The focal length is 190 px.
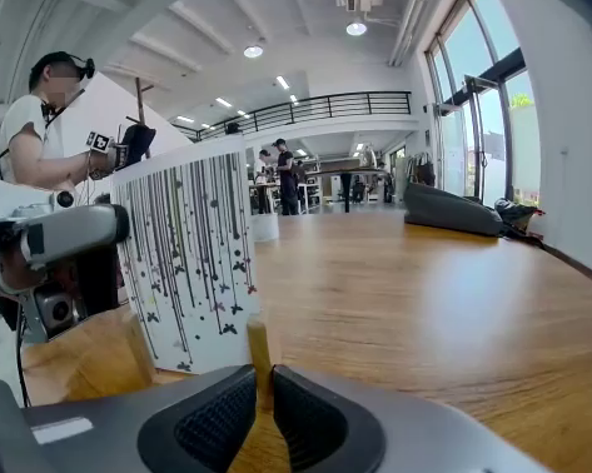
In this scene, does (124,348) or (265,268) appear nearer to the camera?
(124,348)

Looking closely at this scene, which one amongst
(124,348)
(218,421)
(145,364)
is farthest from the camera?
(124,348)

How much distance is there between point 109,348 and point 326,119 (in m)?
6.625

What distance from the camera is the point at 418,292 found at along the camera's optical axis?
0.212m

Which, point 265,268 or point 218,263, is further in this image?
point 265,268

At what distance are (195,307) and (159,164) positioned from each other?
89mm

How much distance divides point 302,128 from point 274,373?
651.9cm

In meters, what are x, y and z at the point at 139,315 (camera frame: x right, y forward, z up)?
(-0.103, 0.092, -0.050)

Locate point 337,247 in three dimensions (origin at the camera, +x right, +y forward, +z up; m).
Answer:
(0.089, 0.409, -0.022)

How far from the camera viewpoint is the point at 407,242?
0.416 metres

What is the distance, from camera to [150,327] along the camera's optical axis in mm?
92

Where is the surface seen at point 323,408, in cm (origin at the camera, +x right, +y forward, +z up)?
(1.4, 5.6, -6.6)

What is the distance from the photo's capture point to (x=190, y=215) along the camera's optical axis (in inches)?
4.09

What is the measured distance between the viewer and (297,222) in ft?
2.496

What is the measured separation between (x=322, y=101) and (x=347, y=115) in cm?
86.1

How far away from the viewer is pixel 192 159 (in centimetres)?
9.1

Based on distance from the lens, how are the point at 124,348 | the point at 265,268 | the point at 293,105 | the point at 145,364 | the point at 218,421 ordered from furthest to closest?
1. the point at 293,105
2. the point at 265,268
3. the point at 124,348
4. the point at 145,364
5. the point at 218,421

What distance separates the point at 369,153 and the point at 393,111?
16.713 feet

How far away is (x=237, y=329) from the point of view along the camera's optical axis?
0.102 meters

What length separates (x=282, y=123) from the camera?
18.804ft

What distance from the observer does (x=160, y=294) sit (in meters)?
0.099

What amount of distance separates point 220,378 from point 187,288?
2.26 inches
